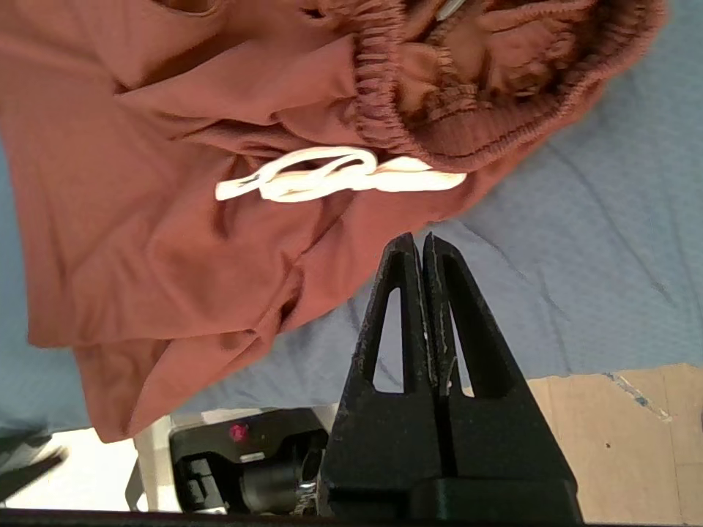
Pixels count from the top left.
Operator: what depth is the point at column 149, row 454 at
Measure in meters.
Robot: 0.881 m
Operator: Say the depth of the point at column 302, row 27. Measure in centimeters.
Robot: 26.6 cm
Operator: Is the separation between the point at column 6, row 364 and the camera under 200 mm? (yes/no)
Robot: no
